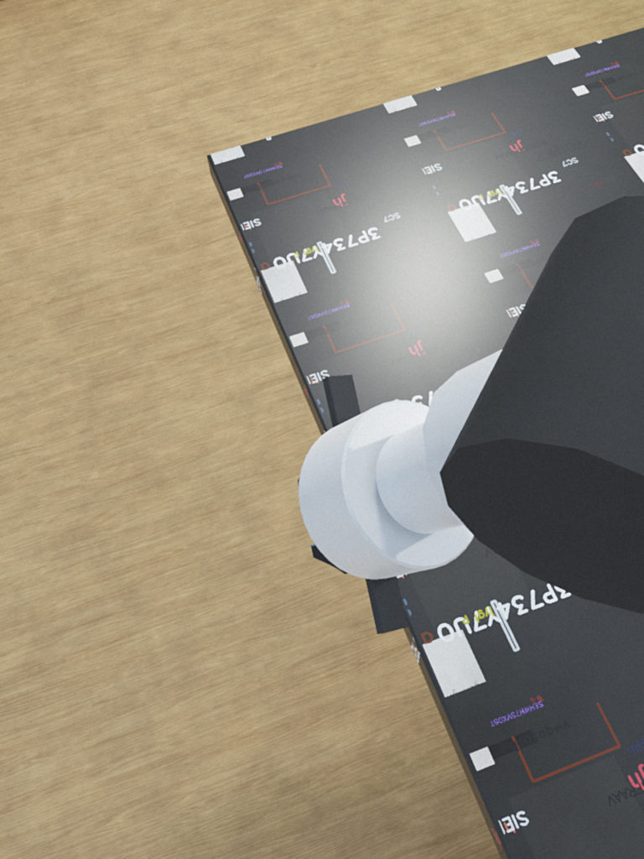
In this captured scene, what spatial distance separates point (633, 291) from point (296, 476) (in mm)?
1285

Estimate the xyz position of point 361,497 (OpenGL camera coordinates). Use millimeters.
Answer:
(17, -29, -396)

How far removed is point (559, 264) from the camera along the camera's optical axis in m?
0.308

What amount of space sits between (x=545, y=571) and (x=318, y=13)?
2.121 metres

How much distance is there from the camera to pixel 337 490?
39.7 cm

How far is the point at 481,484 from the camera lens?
0.291 meters

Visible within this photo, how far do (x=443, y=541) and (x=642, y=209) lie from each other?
0.575 ft

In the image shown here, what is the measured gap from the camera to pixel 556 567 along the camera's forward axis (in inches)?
12.35

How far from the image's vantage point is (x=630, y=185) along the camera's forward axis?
2.606 feet

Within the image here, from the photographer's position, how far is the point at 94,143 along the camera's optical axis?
1.978 m

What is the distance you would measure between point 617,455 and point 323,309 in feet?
1.683

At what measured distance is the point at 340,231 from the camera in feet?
2.571

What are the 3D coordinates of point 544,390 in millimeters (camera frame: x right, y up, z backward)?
(65, 11, -266)

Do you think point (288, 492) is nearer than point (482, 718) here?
No

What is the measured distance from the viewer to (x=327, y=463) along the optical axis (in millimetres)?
409

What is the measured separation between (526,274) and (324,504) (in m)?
0.414

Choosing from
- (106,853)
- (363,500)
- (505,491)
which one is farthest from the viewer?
(106,853)

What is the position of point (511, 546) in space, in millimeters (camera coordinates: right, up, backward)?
(66, -41, -317)

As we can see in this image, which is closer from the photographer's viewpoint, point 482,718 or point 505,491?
point 505,491

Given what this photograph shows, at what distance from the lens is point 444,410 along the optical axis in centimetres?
34.3

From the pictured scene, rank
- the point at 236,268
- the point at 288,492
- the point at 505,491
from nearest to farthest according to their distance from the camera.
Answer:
the point at 505,491 < the point at 288,492 < the point at 236,268

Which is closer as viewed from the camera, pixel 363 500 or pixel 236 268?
pixel 363 500
